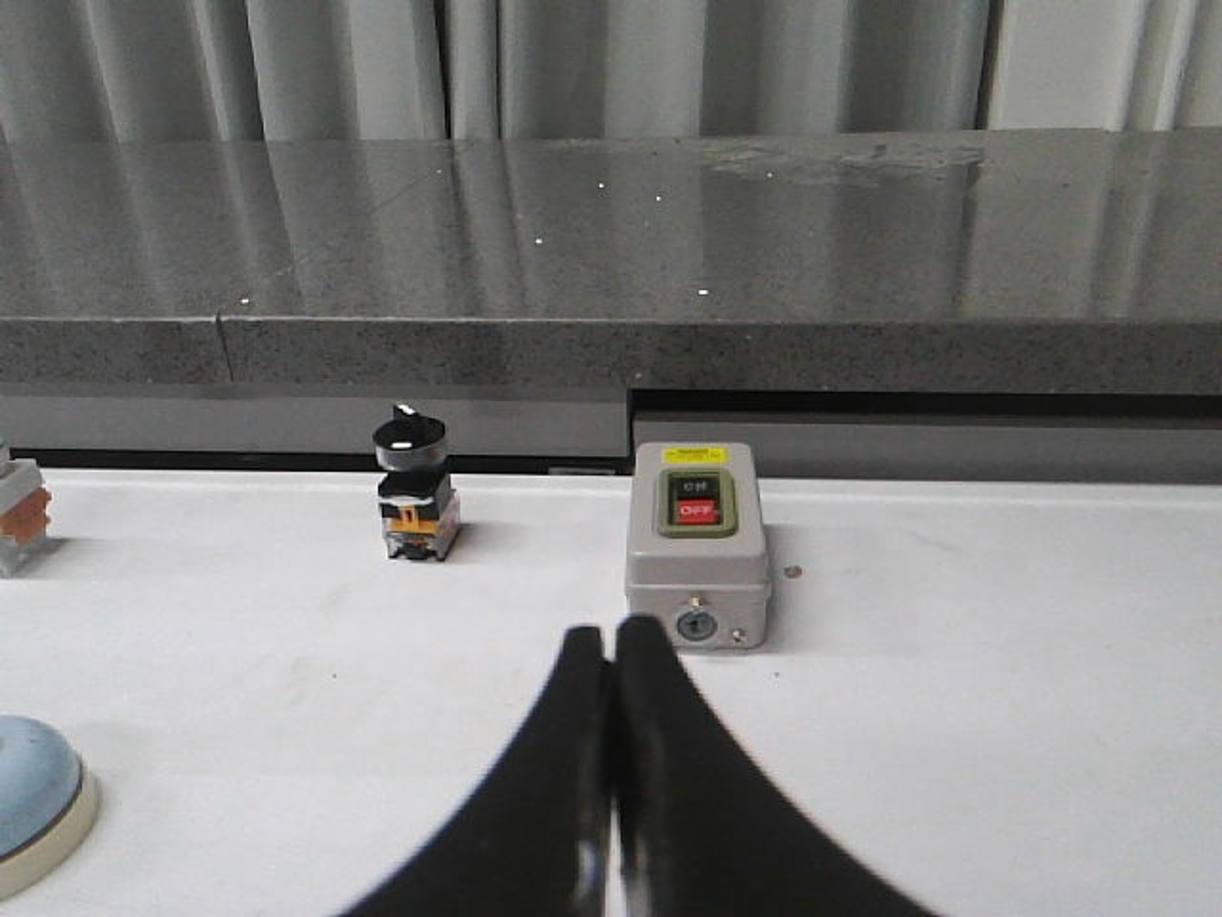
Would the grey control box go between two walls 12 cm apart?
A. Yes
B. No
A
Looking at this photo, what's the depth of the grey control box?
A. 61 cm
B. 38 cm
B
